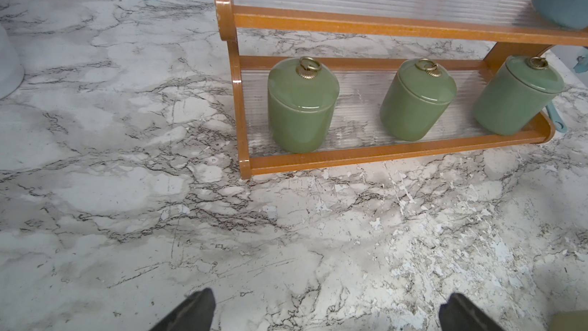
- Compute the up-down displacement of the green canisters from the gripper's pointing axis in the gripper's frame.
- Up: 27 millimetres
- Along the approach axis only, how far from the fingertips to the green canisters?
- 169 millimetres
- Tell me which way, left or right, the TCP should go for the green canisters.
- Left
